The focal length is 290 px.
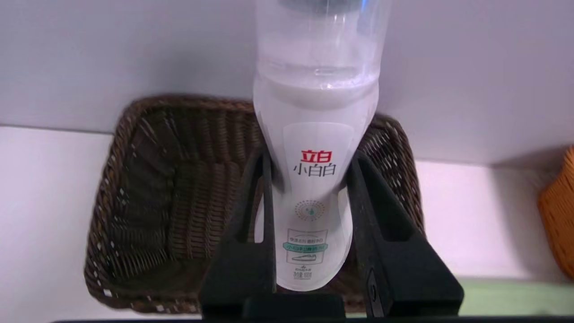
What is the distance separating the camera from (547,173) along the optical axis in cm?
44.5

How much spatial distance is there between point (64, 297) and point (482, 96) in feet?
1.594

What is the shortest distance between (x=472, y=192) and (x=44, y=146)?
59.3 cm

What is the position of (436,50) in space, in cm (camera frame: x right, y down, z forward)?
(12.5, -9.4, 23.9)

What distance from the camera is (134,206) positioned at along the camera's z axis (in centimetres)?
27.9

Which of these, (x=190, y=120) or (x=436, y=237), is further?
(x=436, y=237)

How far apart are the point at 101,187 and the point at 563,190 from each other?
1.749 ft

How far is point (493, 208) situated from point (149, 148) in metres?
0.463

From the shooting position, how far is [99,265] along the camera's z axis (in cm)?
23.3

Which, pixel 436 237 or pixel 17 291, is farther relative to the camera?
pixel 436 237

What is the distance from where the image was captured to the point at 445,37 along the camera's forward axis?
22.8 centimetres

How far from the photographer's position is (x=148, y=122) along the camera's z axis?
0.298m

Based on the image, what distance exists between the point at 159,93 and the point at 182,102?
0.033m

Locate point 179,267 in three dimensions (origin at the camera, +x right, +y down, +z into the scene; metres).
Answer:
(-0.110, 0.107, 0.296)

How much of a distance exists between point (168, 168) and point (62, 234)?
0.143 m

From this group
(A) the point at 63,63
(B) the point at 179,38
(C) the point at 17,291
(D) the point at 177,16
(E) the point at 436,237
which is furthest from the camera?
(E) the point at 436,237

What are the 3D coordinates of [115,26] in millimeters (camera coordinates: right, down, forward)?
(-137, -110, 229)

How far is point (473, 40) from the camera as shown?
228 mm

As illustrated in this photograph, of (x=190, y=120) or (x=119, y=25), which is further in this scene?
(x=190, y=120)

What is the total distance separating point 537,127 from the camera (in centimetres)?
33.9

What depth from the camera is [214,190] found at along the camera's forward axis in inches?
14.36

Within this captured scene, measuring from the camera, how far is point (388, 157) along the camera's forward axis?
32.1 cm

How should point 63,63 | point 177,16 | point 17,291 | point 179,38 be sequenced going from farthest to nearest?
point 17,291, point 63,63, point 179,38, point 177,16
